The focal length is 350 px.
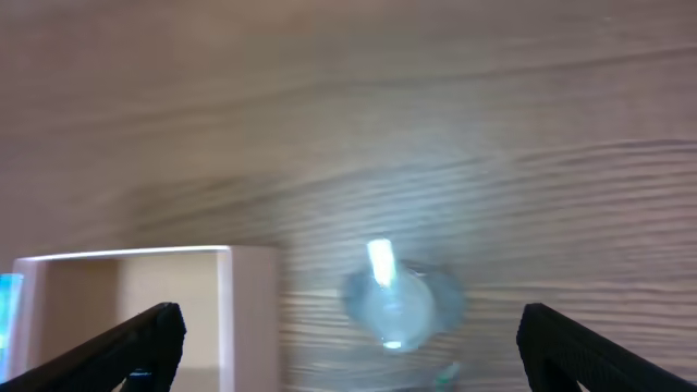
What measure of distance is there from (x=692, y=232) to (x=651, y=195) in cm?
4.1

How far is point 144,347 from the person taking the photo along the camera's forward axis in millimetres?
78

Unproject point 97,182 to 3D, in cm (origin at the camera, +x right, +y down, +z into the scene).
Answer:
(-29.4, -1.4, 41.5)

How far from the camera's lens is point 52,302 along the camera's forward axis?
306mm

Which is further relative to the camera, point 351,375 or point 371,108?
point 371,108

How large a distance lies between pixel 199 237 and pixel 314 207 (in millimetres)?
131

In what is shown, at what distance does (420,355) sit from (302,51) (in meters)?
0.335

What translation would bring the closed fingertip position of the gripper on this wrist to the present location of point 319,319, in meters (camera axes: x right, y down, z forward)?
(-0.025, 0.086, 0.247)

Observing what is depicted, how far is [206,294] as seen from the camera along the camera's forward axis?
1.202 feet

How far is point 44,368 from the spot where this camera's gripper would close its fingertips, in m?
0.062

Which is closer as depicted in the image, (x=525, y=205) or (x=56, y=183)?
(x=525, y=205)

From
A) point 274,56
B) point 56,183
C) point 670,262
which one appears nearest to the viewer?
point 670,262

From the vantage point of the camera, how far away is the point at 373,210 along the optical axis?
349 millimetres

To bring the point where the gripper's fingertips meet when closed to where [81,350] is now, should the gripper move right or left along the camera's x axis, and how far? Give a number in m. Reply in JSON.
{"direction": "left", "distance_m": 0.050}

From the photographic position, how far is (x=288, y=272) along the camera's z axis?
35.5cm

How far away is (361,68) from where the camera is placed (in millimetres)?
376

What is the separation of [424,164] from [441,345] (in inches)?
6.63

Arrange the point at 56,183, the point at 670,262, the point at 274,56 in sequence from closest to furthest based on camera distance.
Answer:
the point at 670,262 → the point at 274,56 → the point at 56,183

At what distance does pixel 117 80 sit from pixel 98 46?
6.0 centimetres

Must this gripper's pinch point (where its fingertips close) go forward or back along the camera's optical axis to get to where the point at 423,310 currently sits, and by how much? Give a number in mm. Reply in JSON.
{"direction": "forward", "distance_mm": 114}

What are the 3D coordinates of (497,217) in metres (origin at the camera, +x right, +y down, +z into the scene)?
(0.141, 0.021, 0.327)

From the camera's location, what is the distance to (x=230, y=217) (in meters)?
0.377

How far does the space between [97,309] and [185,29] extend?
33.0 cm

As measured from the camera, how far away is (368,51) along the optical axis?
37.8 centimetres

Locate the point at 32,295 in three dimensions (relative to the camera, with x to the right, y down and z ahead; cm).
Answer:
(-25.9, 8.4, 28.9)

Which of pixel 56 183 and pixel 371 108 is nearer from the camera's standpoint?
pixel 371 108

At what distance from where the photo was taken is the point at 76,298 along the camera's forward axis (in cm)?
32.9
